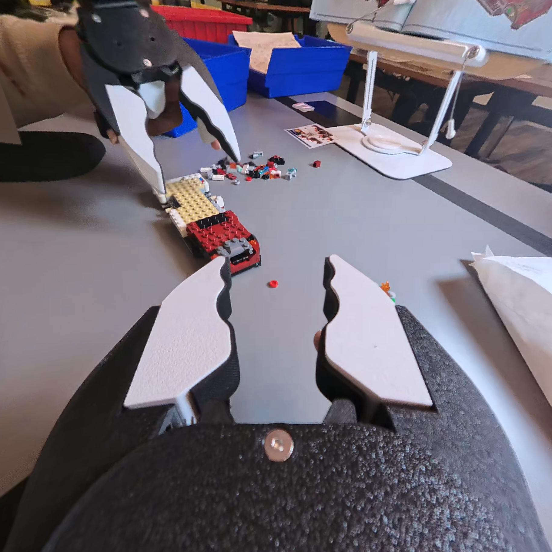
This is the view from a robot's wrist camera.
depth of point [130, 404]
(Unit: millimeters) Looks like 61 millimeters.
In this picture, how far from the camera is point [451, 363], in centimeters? I'd say 7.0 centimeters.
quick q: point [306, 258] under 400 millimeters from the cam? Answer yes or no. Yes
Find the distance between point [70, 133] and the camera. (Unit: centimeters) 38.7 centimeters or so.
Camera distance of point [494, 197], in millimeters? Close to 386 millimeters.
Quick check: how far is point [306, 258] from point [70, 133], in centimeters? Around 42.9 centimeters.
